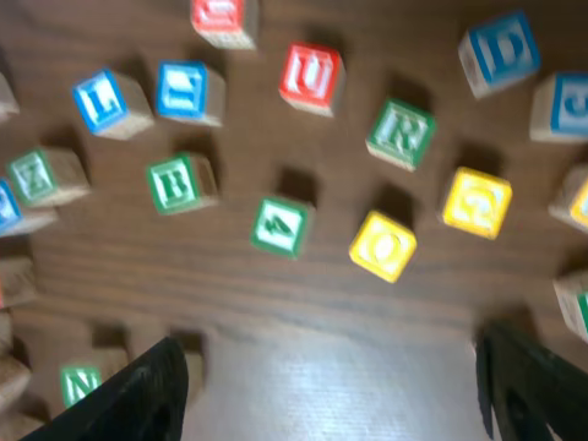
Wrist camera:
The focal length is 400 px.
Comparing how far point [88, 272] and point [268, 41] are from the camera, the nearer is point [268, 41].
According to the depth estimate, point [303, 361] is 272 mm from the camera.
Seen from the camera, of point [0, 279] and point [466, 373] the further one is point [0, 279].
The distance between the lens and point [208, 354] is 288 mm.
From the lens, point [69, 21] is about 290 mm away.
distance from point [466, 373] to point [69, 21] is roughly 362 mm
